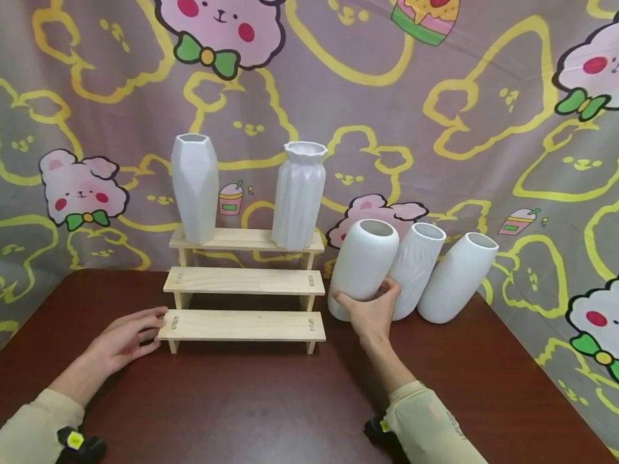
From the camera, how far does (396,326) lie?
0.677 meters

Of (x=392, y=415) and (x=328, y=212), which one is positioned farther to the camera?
(x=328, y=212)

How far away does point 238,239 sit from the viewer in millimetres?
580

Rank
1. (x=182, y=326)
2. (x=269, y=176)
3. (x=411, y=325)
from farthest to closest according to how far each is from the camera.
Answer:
(x=411, y=325) > (x=269, y=176) > (x=182, y=326)

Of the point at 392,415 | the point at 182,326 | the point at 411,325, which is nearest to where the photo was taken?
the point at 392,415

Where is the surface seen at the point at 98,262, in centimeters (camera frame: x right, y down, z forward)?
(-49.8, 8.1, 67.2)

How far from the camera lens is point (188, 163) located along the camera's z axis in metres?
0.444

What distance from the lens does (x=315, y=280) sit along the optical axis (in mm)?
598

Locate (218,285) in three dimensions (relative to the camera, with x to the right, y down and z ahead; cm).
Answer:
(-16.7, 10.8, 54.3)

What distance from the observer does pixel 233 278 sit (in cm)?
56.2

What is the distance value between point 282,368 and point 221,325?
13.8 centimetres

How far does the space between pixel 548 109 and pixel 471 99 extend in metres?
0.148

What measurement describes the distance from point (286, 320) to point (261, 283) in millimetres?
92

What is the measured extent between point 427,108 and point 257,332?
19.83 inches

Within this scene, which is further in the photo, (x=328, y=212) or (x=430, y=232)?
(x=328, y=212)

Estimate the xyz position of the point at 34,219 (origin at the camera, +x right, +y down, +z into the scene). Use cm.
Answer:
(-48.5, -2.5, 49.0)

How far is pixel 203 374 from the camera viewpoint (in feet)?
1.696

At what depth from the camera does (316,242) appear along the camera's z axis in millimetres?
609

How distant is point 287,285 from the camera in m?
0.570

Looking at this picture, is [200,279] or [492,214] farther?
[492,214]

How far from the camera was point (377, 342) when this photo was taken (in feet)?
1.629

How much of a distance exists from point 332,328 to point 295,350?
0.296 feet

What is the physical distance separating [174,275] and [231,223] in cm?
16.2
